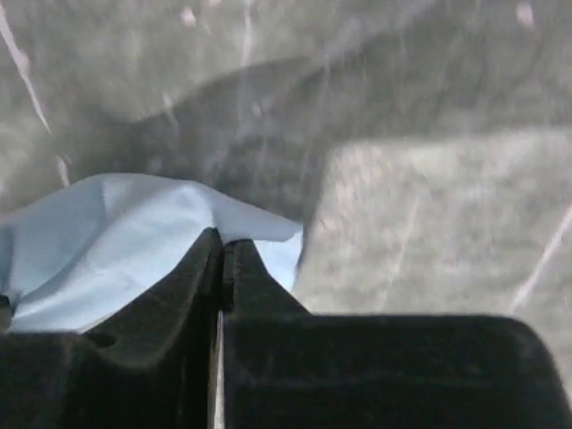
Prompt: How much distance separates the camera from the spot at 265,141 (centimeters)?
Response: about 17 cm

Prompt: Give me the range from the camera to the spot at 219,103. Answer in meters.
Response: about 0.17 m

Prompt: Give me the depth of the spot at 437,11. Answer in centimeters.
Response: about 14 cm

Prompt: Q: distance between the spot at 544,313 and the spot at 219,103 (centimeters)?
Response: about 13 cm

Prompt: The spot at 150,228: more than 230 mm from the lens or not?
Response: nope

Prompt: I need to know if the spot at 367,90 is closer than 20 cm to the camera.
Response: yep

